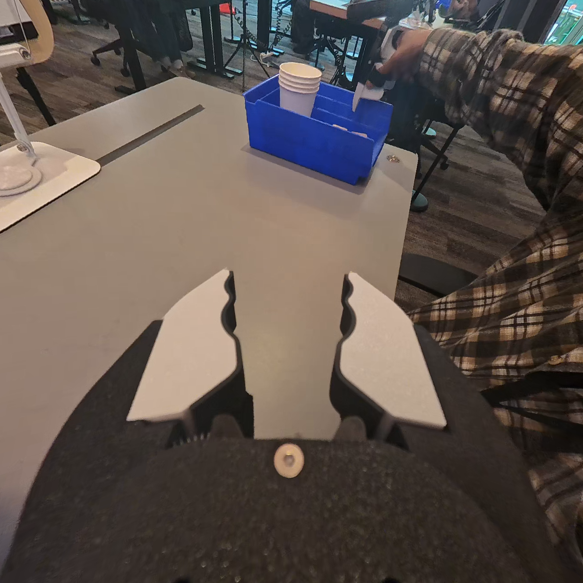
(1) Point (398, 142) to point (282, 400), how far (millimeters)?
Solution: Approximately 2551 mm.
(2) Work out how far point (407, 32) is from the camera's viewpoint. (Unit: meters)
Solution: It's 0.465 m away.
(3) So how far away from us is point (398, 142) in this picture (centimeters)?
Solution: 215.7 cm or so.
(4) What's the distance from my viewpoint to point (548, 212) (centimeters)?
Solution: The camera is 34.7 cm from point (548, 212).
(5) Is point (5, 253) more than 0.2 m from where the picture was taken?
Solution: Yes.
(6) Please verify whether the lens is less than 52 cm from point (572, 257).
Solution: Yes.
